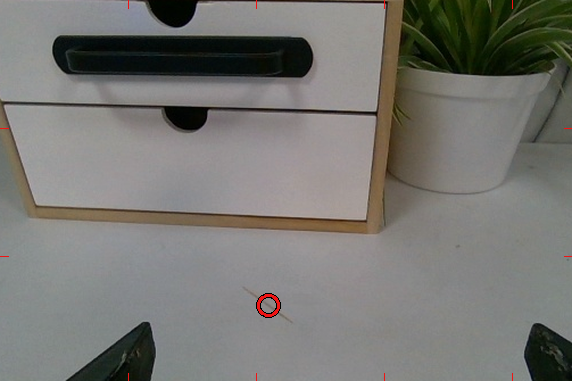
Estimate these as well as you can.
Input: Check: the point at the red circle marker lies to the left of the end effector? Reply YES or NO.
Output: YES
